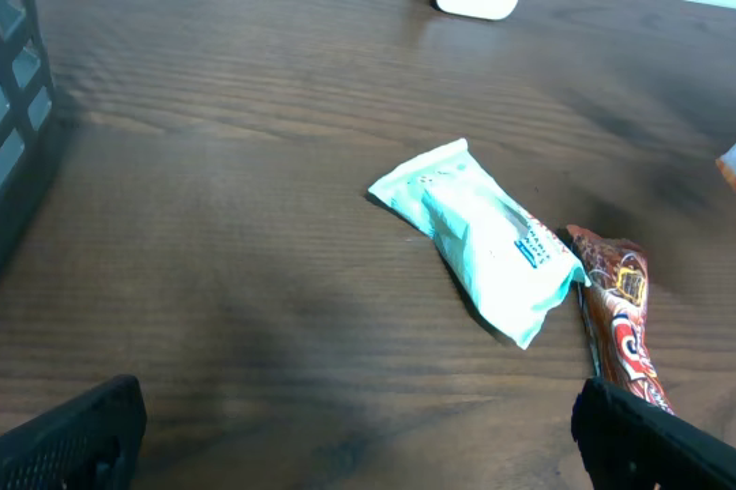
<question>How far is the snack bag at pixel 615,260 in front of your fingers, counting only the gripper's forward direction?
a. 2 inches
b. 6 inches
c. 1 inch
d. 4 inches</question>
<answer>b</answer>
<question>how far r the fingers from the teal packet at pixel 518,267
a. 6 inches
b. 4 inches</question>
<answer>a</answer>
<question>distance left right from fingers to the snack bag at pixel 615,260?
a. right: 6 inches
b. left: 6 inches</question>
<answer>a</answer>
